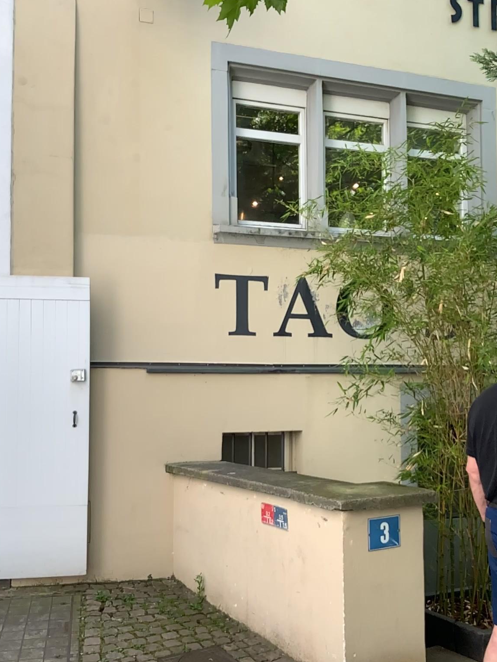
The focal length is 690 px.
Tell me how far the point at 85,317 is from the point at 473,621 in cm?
320

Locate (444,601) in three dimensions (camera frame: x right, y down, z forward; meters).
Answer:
(1.22, 1.68, 4.21)

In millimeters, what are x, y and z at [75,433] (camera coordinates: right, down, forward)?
(-1187, 710, 4765)

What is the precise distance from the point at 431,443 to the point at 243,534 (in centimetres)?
130

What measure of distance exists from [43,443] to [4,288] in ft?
3.59

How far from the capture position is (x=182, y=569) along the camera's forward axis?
4.90m

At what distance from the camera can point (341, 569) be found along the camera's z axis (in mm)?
3303

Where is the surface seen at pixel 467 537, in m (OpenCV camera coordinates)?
(1.34, 1.27, 4.18)

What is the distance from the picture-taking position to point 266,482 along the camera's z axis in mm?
4066

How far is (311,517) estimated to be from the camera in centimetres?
351

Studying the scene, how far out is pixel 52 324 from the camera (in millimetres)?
4809

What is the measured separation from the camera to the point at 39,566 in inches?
184

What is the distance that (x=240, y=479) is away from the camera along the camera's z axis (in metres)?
4.31

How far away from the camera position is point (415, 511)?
11.5ft

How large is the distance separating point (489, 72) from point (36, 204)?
347cm

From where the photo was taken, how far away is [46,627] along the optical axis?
401 cm
